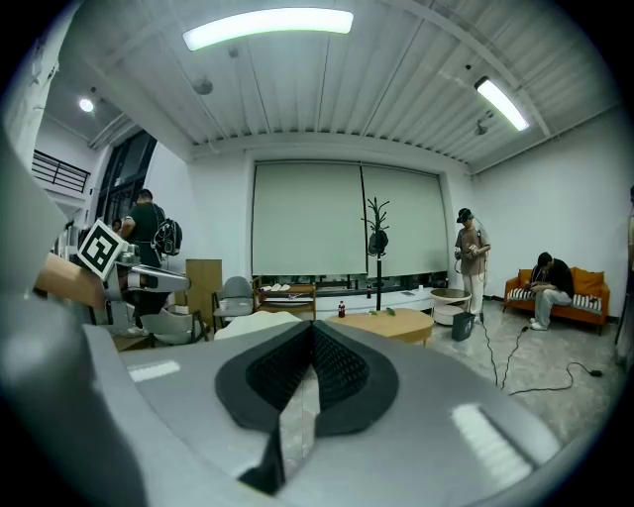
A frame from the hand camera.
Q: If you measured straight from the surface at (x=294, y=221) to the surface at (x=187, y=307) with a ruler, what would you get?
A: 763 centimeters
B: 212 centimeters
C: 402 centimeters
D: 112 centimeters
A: B
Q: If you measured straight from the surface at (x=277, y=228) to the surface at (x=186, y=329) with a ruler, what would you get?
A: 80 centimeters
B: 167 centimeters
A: B
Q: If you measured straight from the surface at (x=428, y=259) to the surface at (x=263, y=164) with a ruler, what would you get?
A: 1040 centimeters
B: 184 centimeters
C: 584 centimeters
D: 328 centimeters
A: D
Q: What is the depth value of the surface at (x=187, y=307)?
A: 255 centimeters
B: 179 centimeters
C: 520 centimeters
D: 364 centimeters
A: B
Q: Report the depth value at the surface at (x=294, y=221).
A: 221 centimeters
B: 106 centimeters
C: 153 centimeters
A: A
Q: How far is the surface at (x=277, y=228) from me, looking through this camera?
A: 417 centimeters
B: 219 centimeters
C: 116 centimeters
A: B
